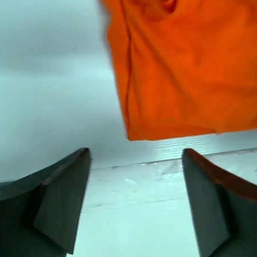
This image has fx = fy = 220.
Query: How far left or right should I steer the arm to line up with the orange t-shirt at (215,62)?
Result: 7.1 cm right.
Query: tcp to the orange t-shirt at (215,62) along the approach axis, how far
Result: Approximately 8.8 cm.
